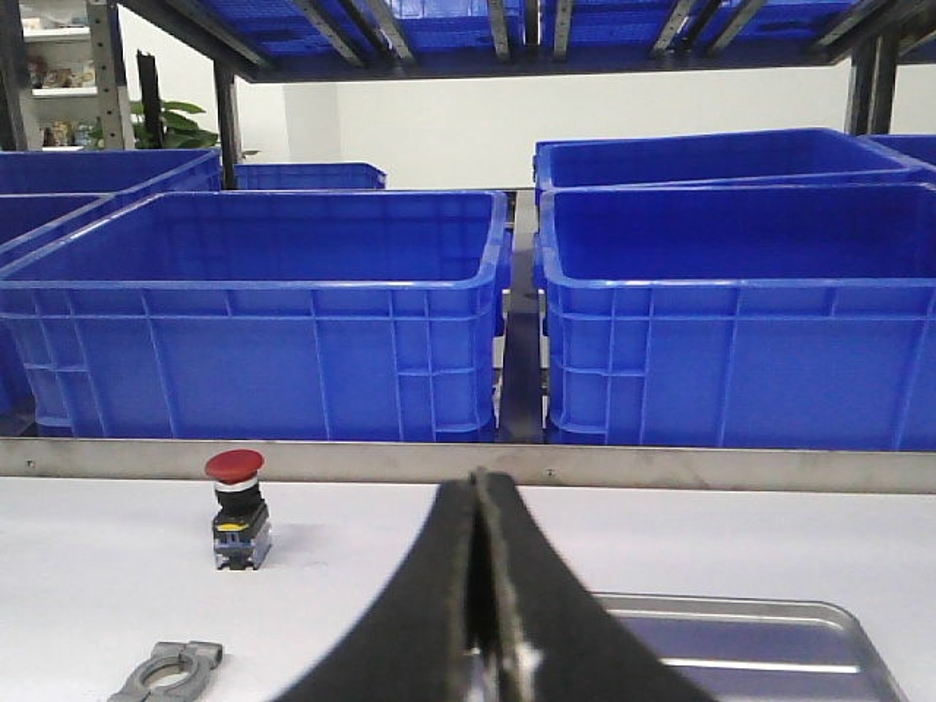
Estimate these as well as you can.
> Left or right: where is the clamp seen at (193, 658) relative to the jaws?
left
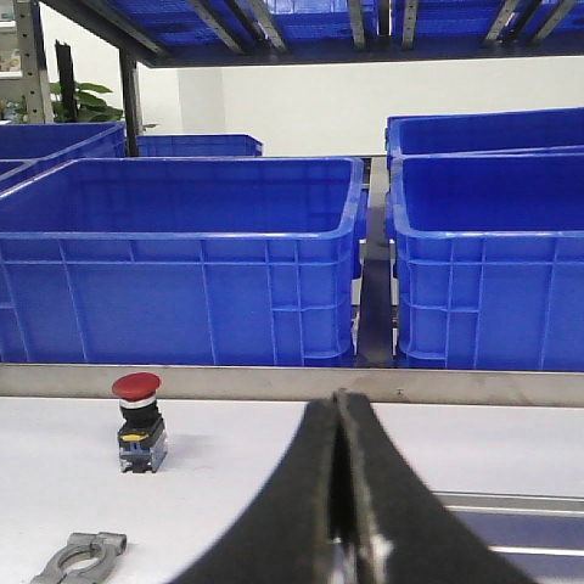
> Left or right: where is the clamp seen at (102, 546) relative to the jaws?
left
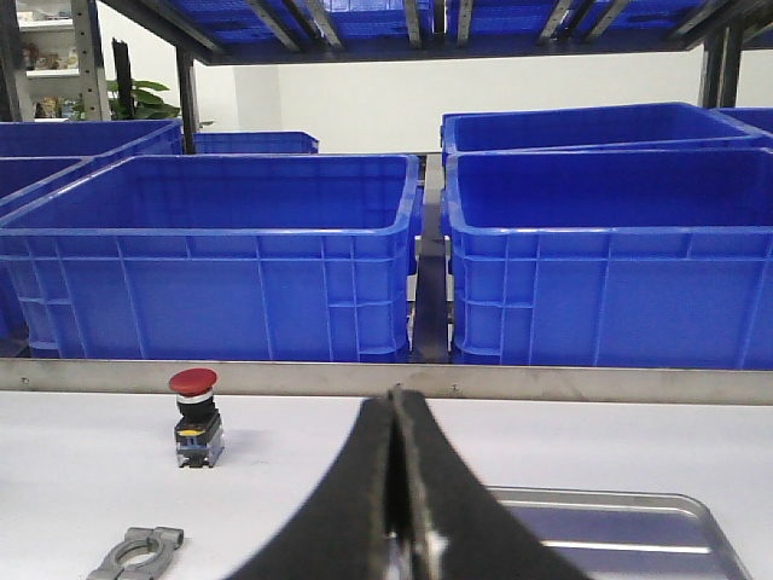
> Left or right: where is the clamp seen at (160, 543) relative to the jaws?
left
